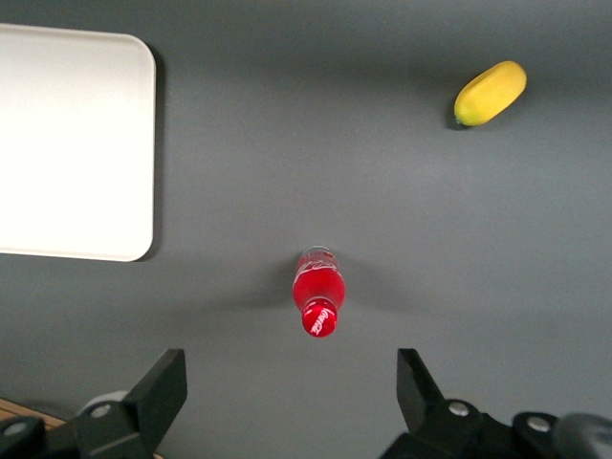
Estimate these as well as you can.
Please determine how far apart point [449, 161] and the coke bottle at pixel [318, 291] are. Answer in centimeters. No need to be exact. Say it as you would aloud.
Twenty-five centimetres.
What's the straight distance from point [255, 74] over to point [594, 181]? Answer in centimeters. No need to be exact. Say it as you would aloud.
Forty-four centimetres.
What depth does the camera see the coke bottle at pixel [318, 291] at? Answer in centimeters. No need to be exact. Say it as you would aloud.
Thirty-two centimetres.
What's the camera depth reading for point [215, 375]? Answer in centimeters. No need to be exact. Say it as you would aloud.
Forty-nine centimetres.
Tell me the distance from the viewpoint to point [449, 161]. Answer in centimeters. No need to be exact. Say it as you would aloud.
Forty-five centimetres.
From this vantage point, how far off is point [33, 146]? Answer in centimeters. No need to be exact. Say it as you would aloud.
Forty-four centimetres.
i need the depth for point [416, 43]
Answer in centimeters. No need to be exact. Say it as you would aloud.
Forty-three centimetres.
